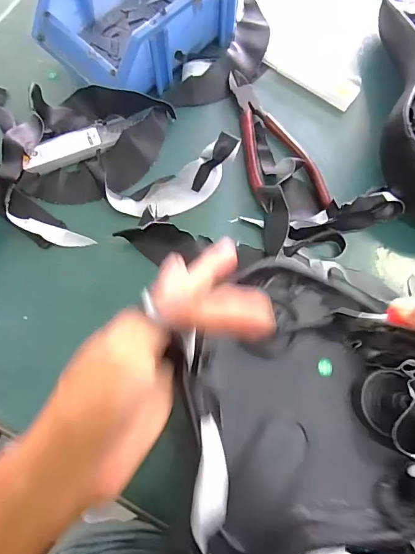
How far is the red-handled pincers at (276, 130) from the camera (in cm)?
37.3
